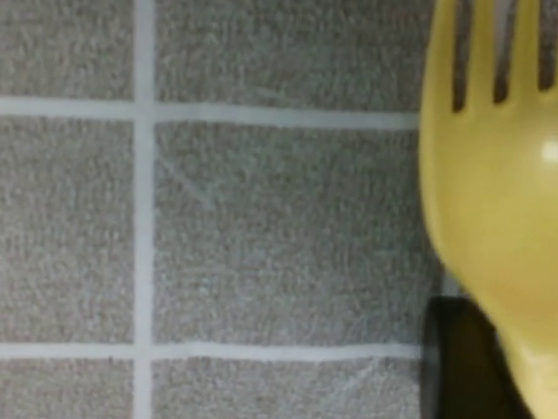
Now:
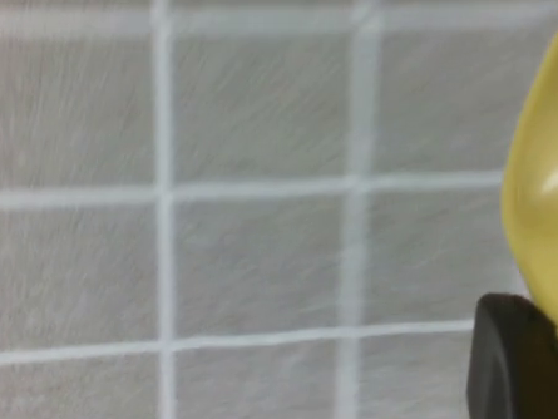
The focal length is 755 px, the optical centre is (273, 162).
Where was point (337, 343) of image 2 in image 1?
hidden
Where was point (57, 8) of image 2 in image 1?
out of view
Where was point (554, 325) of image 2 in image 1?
on the gripper
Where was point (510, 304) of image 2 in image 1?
on the gripper
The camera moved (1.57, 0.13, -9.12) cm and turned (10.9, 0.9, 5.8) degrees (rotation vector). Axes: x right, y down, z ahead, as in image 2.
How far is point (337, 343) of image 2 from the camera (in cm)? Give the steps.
Same point in image 1: hidden, so can't triangulate
Depth by eye ~ 23.7 cm
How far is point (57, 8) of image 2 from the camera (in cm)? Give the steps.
Same point in image 1: out of view, so can't triangulate
Depth by eye ~ 20.6 cm
